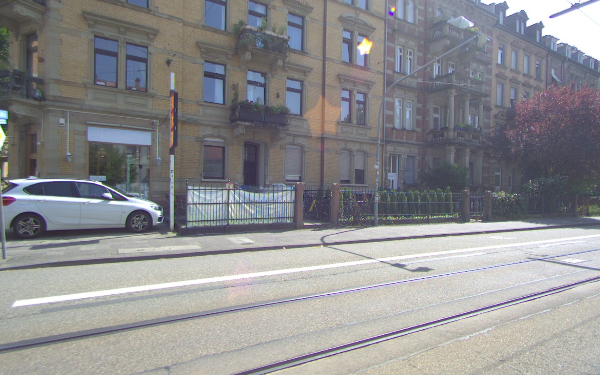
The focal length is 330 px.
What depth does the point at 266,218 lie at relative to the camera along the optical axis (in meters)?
11.7

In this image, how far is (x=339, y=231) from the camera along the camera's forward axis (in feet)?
37.0

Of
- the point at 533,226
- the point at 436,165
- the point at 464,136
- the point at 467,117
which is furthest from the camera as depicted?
the point at 467,117

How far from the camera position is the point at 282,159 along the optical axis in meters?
18.8

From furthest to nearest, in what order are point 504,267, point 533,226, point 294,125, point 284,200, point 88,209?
point 294,125 > point 533,226 > point 284,200 > point 88,209 > point 504,267

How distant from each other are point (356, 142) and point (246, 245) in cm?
1429

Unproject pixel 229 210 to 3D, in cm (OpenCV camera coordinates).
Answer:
(-233, 71, 1098)

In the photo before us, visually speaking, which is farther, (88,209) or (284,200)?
(284,200)

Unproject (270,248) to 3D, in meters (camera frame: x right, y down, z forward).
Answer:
(-0.74, 1.49, 8.43)

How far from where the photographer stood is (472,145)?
24590 mm

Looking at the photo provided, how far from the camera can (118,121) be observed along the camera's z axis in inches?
564

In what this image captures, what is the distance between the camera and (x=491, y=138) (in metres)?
24.6

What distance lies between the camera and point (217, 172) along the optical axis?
17.0 m

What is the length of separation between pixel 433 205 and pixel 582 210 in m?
16.3

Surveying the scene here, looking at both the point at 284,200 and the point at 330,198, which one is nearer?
the point at 284,200

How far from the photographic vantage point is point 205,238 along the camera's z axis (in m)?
9.09

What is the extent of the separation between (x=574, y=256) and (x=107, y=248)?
10.9 m

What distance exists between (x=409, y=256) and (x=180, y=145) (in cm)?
1212

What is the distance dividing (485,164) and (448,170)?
426 inches

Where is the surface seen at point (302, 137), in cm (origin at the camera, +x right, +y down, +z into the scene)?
(16, -278, 1938)

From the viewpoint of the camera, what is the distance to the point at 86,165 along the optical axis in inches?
544

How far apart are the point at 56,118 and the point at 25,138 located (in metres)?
2.37

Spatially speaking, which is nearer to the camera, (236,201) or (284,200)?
(236,201)
